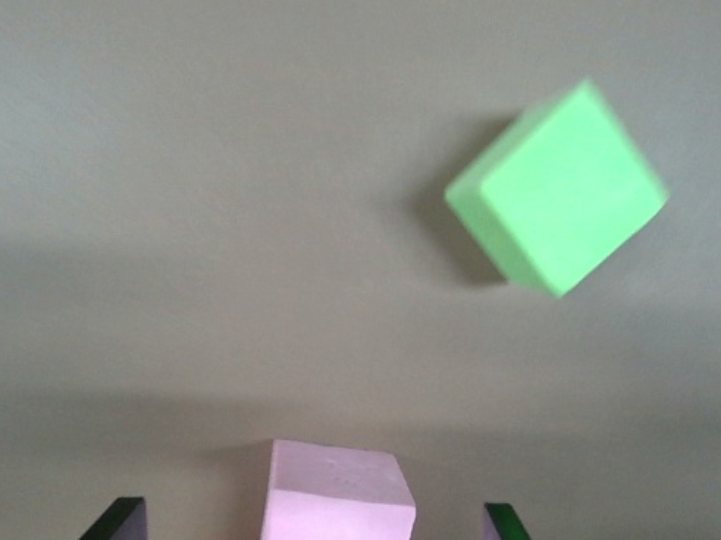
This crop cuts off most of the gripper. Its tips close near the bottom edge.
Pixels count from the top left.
Question: How big is the sideways gap from the hand to the pink block at pixel (x=338, y=523), and which way? (Unit: millimeters)
Answer: right by 5 mm

Question: The pink block at pixel (x=338, y=523): how far in front of the fingers, along the direction the hand points?
A) 35 mm
B) 67 mm
C) 19 mm
Answer: B

Question: How far in front of the end effector tip, along its axis, is the green block at pixel (x=563, y=188)?
A) 66 mm
B) 129 mm
Answer: A

Question: In which direction and by how much should the end effector translate sideways to align with the green block at pixel (x=563, y=188)?
A) right by 93 mm
B) left by 93 mm
Answer: A

